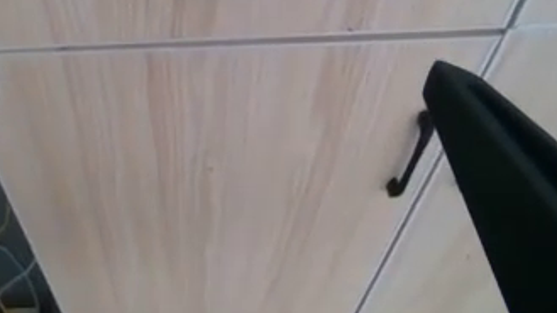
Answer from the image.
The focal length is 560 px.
Which is the more distant of point (97,180) and point (417,259)? Reply in plain English. Given point (97,180) and point (417,259), the farther one from the lens is point (417,259).
Which is the more distant of point (71,176) and point (407,61)? Reply in plain English. Given point (71,176) and point (407,61), the farther one from the lens is point (71,176).
Which is the more distant of point (90,10) and point (87,210)? Reply in plain English. Given point (90,10) and point (87,210), the farther one from the lens is point (87,210).
